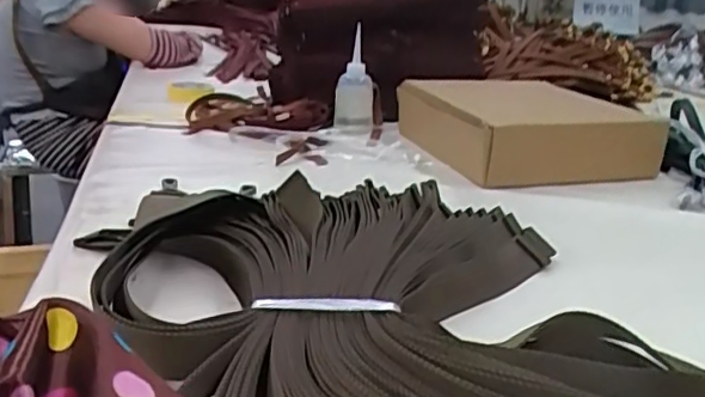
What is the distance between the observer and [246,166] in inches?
36.04

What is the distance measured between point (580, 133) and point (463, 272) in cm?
37.8

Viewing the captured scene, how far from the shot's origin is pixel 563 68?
1.374 meters

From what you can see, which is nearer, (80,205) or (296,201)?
(296,201)

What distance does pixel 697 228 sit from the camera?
0.689 meters

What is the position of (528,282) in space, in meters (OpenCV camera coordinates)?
(0.154, 0.073, 0.589)

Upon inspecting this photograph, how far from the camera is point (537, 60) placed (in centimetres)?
136.5

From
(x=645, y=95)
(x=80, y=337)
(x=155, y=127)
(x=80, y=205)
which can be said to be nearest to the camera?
(x=80, y=337)

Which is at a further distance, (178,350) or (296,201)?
(296,201)

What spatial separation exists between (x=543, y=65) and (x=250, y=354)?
111.5cm

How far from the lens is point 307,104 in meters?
1.095

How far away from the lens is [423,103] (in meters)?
1.029

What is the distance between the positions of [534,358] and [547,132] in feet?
1.558

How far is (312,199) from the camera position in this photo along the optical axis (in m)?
0.661

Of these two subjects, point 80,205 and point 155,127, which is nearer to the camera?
point 80,205

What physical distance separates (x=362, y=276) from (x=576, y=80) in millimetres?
1011

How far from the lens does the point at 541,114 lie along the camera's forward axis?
1.122 meters

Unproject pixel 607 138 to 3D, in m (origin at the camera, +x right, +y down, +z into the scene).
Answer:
(0.323, -0.076, 0.857)

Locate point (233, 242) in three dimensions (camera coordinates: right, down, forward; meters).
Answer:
(-0.099, 0.036, 0.564)

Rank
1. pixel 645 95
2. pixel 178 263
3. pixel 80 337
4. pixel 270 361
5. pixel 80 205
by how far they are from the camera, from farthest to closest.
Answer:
pixel 645 95
pixel 80 205
pixel 178 263
pixel 270 361
pixel 80 337

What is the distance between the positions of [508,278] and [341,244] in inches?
5.79

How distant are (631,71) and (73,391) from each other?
4.669 feet

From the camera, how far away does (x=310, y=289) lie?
474 mm
